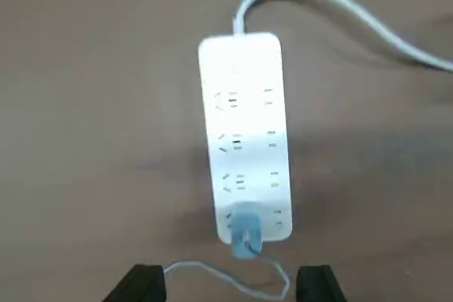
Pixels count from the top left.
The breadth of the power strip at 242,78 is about 8.1 centimeters.
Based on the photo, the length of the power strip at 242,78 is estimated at 18.5 centimeters.
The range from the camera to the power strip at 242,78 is 30.7 centimeters.
